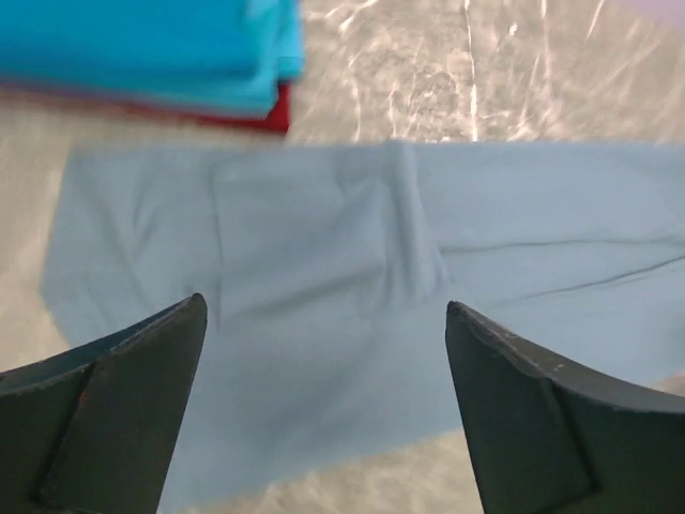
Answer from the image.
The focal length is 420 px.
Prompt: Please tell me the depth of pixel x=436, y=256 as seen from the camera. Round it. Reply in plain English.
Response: About 38 cm.

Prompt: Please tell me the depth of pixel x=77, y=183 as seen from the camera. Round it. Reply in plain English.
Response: About 29 cm.

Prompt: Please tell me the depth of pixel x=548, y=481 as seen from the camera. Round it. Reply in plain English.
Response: About 7 cm.

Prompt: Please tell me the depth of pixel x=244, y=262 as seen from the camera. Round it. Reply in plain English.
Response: About 33 cm.

